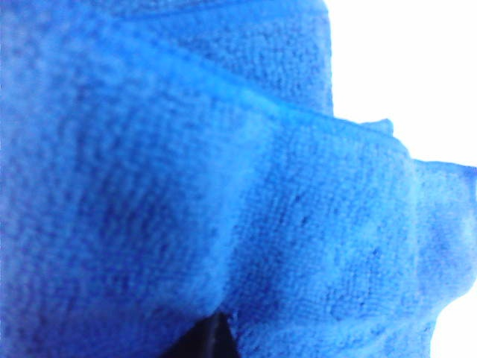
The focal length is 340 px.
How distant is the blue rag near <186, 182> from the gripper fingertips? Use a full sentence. The Euclidean distance from the gripper fingertips to the blue rag near <186, 182> is 4.2 centimetres.
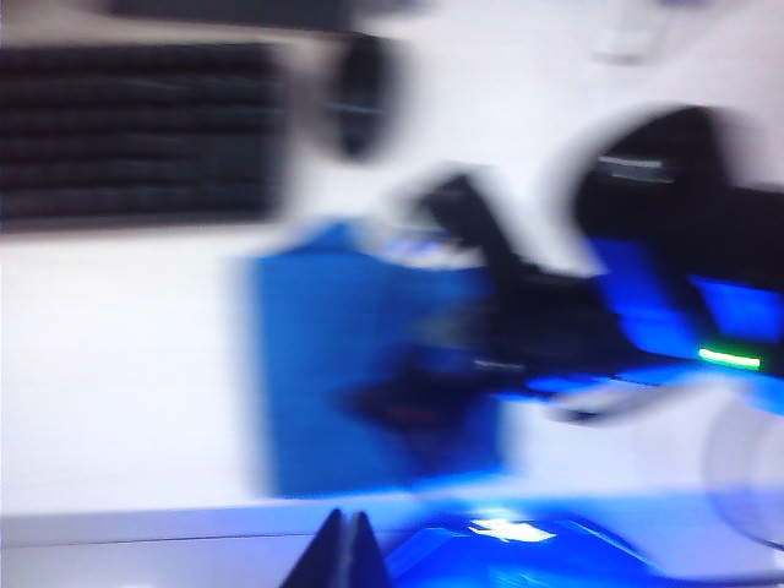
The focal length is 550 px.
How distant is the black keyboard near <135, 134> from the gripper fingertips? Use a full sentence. The Euclidean distance from the gripper fingertips to the black keyboard near <135, 134> is 39.0 centimetres.
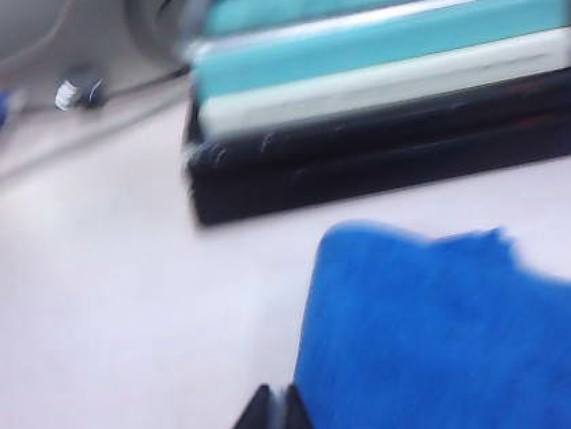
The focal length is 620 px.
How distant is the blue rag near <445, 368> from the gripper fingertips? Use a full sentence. The Euclidean distance from the gripper fingertips to the blue rag near <445, 368> is 19.4 centimetres.
